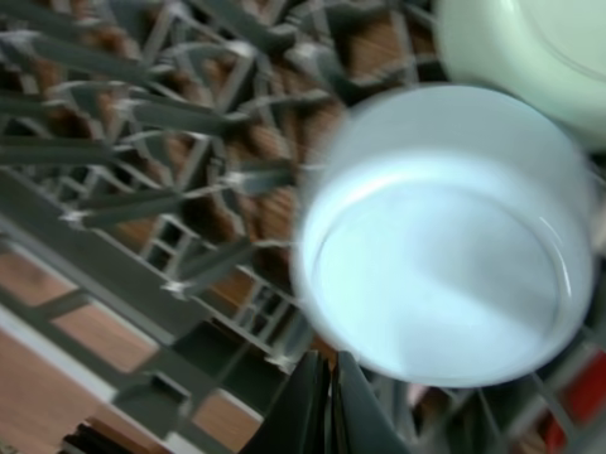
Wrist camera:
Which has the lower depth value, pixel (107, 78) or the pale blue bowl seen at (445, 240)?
That would be the pale blue bowl seen at (445, 240).
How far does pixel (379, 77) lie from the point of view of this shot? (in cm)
About 21.8 centimetres from the camera.
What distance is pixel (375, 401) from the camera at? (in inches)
Close to 2.7 inches.
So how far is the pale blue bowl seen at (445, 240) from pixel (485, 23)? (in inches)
Straight line: 3.3 inches.
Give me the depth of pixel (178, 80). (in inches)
Maybe 9.4 inches.
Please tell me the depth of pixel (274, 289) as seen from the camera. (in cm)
Depth: 24.6 centimetres.
